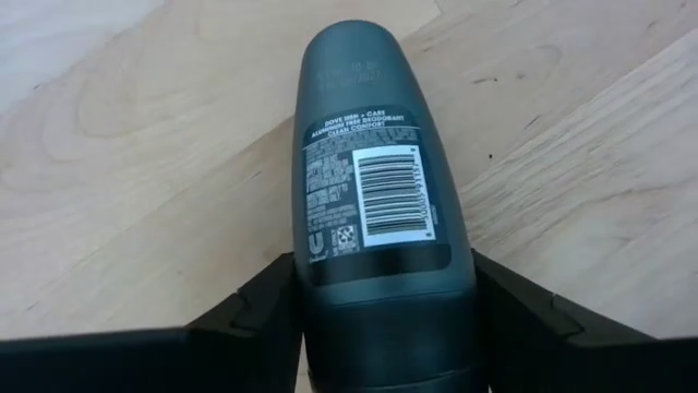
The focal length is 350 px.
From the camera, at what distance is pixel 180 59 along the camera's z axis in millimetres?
90

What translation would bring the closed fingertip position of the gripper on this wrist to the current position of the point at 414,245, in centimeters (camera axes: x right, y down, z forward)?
(0.3, -0.9, -3.4)

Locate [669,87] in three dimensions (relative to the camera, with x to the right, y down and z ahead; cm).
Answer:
(8.8, -3.1, 9.7)

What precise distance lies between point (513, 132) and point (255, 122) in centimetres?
6.9

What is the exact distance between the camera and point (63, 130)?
90mm

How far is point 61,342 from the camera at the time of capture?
0.036 metres

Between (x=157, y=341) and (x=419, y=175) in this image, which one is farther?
(x=419, y=175)

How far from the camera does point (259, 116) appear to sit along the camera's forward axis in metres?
0.092

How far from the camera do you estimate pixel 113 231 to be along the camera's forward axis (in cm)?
9.4

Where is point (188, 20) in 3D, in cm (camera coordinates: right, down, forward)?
(-4.1, -4.6, 8.9)

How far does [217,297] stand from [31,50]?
0.256 ft

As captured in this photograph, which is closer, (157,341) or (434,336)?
(157,341)

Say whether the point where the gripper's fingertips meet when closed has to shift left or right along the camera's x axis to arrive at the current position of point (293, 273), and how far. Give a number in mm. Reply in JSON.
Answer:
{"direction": "left", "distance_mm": 25}

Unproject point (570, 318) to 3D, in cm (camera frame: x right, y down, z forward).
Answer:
(4.0, 2.2, 6.4)

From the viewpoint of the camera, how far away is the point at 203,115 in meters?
0.092

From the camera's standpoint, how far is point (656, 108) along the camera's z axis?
0.320 ft

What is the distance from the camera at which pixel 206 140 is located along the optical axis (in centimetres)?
9.2

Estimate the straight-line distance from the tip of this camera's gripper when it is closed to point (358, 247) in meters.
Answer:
0.036

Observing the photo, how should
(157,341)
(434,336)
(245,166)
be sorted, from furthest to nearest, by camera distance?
(245,166) > (434,336) > (157,341)

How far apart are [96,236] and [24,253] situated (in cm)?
2.0

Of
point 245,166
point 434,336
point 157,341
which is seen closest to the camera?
point 157,341

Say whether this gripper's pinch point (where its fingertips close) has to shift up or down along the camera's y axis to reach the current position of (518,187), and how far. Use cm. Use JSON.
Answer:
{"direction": "up", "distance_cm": 2.3}

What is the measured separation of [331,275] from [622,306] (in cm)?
9.0

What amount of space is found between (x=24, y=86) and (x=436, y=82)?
0.106 metres

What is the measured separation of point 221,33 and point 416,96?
0.052 meters

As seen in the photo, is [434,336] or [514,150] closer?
[434,336]

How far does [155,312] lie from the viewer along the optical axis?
3.82 inches
